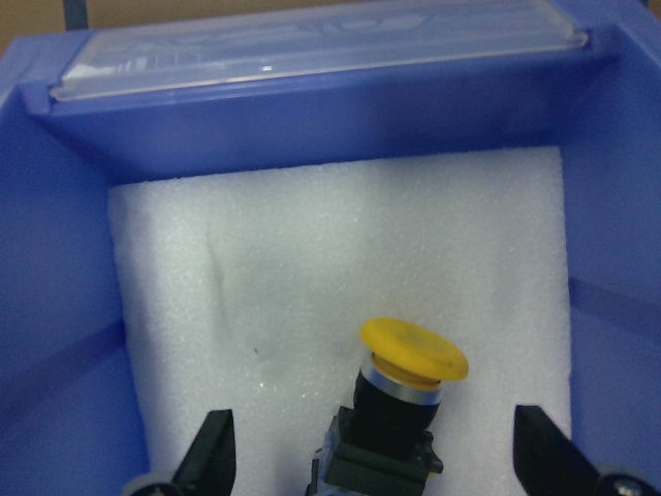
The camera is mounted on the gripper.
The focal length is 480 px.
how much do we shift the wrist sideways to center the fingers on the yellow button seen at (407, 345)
1.1 cm to the right
